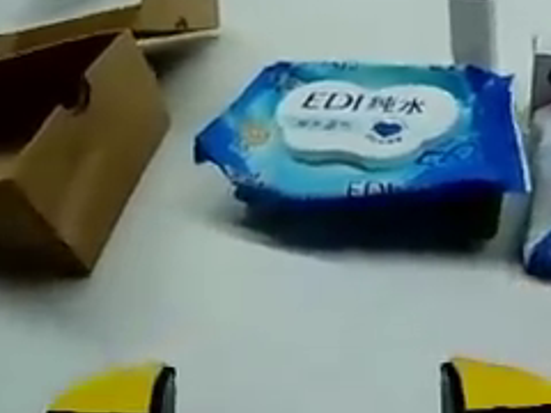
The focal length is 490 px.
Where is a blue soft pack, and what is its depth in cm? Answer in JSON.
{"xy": [320, 131], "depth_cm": 27.7}
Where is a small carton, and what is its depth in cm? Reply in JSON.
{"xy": [30, 209], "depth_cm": 25.0}
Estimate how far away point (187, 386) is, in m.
0.222
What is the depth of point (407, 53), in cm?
38.9
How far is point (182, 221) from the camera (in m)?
0.307
